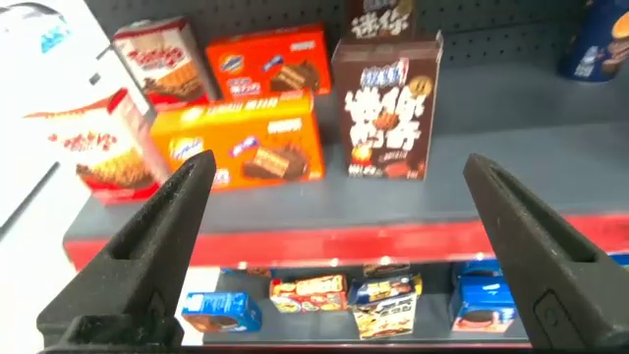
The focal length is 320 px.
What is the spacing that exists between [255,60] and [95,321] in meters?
0.465

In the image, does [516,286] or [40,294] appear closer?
[516,286]

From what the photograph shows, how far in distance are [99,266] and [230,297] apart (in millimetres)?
619

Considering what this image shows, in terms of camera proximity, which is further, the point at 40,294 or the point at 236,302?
the point at 40,294

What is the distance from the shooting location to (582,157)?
1.176ft

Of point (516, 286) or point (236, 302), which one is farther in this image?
point (236, 302)

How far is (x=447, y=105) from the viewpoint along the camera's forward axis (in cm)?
45.4

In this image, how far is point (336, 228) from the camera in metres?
0.343

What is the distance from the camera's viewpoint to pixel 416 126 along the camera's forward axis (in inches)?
12.37

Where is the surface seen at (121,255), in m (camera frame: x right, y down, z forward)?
(-0.046, 0.018, 0.078)

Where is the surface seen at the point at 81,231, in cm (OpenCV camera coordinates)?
(-27.5, 5.9, 38.9)

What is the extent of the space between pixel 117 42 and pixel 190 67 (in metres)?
0.098

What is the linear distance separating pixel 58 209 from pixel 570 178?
1860 millimetres

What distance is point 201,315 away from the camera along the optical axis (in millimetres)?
634

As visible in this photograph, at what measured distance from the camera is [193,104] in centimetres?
52.4

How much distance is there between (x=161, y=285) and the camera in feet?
0.266

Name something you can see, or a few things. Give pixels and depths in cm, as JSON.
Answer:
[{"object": "orange box", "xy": [236, 143], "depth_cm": 34.8}, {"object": "brown box", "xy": [386, 108], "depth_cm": 30.5}]

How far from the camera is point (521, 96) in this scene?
0.443m
